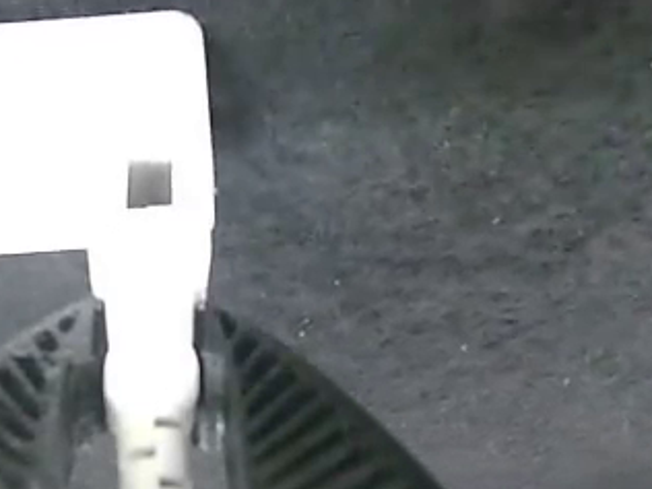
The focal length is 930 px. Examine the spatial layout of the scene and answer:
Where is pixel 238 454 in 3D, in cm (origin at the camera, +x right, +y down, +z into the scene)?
(-1.0, 2.3, 10.4)

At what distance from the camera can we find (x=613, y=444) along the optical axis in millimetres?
230

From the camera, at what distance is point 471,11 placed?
0.136 meters

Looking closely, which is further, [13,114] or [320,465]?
[13,114]

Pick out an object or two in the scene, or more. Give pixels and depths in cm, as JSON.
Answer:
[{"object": "outlet socket", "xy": [29, 139], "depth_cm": 12.6}, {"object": "white plug", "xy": [153, 281], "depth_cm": 11.9}]

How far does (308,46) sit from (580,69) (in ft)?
0.136

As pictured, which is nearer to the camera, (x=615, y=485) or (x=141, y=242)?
(x=141, y=242)

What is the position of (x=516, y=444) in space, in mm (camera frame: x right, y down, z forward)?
(43, 46, 226)

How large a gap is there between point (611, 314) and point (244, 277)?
0.241 ft

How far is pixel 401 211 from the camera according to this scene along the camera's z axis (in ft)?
0.541

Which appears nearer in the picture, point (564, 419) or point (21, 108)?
point (21, 108)

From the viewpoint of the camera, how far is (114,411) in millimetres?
122

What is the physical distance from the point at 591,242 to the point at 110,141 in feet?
0.304

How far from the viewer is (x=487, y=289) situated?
0.600 ft

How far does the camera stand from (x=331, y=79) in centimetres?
14.2

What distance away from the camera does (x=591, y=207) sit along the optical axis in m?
0.169

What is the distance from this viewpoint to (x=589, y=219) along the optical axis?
0.172m

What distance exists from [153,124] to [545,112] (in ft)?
0.207
